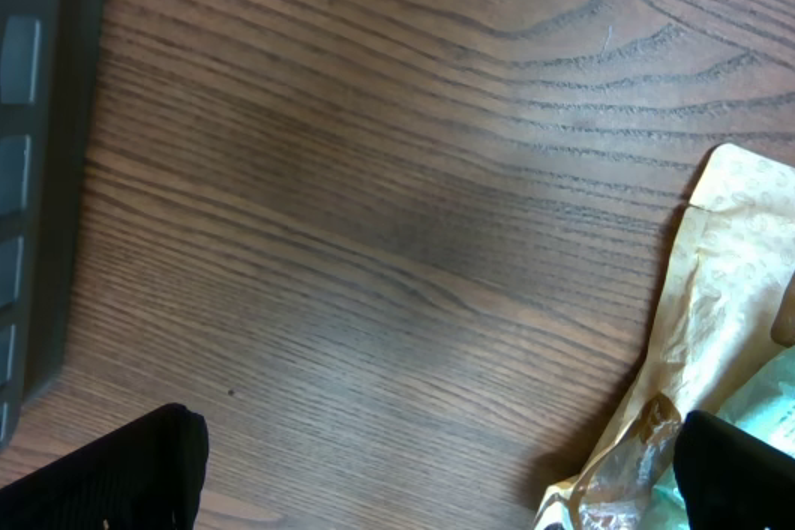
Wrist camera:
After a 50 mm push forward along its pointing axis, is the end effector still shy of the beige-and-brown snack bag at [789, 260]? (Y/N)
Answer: Y
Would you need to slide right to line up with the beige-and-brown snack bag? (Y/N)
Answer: Y
